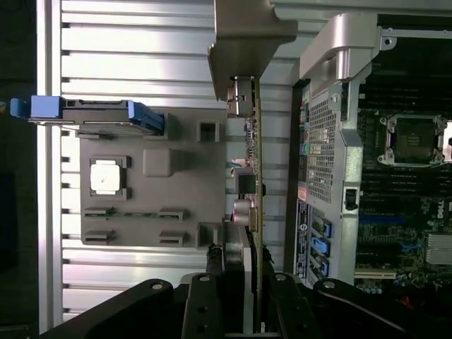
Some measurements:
The CPU socket at column 414, row 137 is approximately 0.083 m in width.
The camera sees the CPU socket at column 414, row 137 at a depth of 0.398 m.
